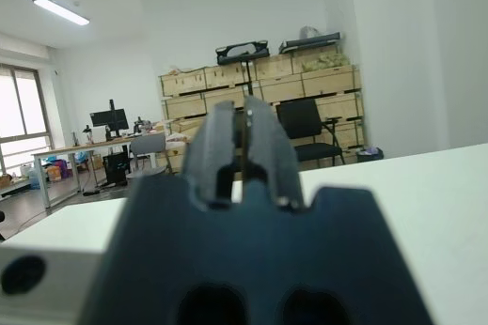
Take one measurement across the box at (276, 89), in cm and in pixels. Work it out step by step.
Real size: about 49.2 cm
Edges: (263, 92), (301, 85)
Apparent size = sqrt((301 - 263)^2 + (92 - 85)^2) = 39 px
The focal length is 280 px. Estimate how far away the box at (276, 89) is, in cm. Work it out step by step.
Distance from the camera = focal length * real size / apparent size = 280 * 49.2 / 39 = 353.2 cm
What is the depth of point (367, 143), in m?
3.248
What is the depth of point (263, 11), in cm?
356.1
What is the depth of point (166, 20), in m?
3.683
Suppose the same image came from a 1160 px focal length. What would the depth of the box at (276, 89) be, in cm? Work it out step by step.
Distance from the camera = focal length * real size / apparent size = 1160 * 49.2 / 39 = 1463.4 cm
